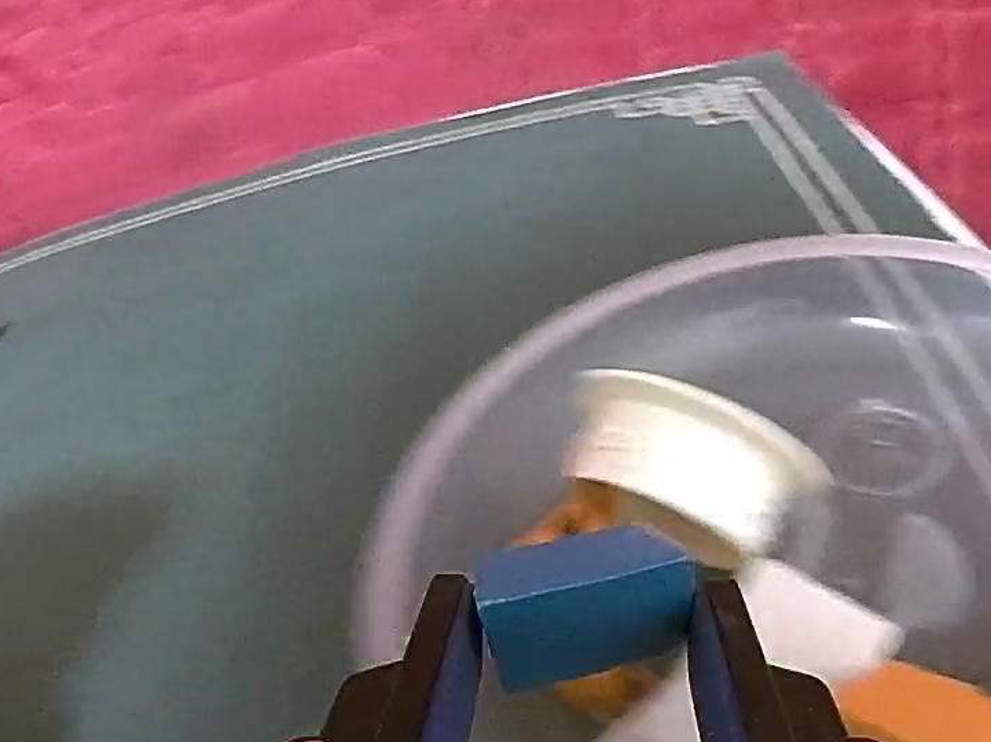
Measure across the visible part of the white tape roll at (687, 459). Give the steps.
Physical span ≈ 5.5 cm
Edge pixels: (576, 415), (789, 517)
Apparent span = √((789 - 576)² + (517 - 415)²) = 236 px
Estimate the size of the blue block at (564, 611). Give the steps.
Physical span ≈ 3.0 cm
Edge pixels: (483, 628), (696, 584)
Apparent span = √((696 - 483)² + (628 - 584)²) = 217 px
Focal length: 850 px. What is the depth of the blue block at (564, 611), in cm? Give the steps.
Depth = focal length × physical span / apparent span = 850 × 3.0 / 217 = 11.8 cm
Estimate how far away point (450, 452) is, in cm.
22.1
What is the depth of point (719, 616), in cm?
10.7
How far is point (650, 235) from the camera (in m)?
0.360
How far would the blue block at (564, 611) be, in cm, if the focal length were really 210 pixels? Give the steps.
Depth = focal length × physical span / apparent span = 210 × 3.0 / 217 = 2.9 cm
